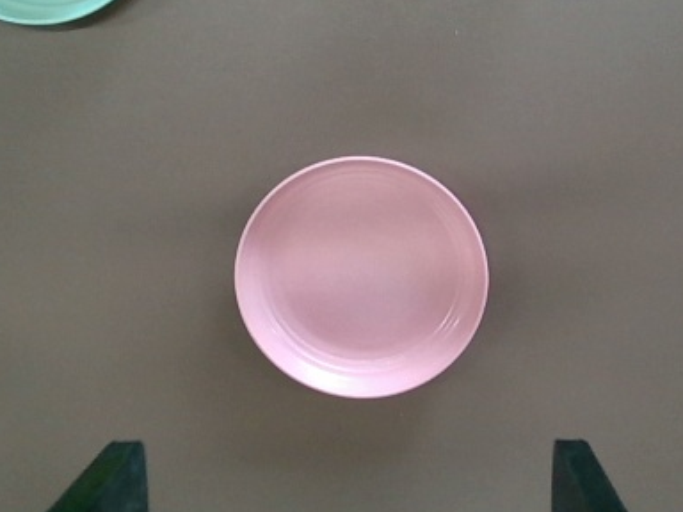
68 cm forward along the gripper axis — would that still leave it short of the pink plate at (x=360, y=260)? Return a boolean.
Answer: false
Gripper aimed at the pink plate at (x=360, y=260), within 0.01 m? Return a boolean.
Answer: false
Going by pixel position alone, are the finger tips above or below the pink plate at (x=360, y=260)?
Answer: below
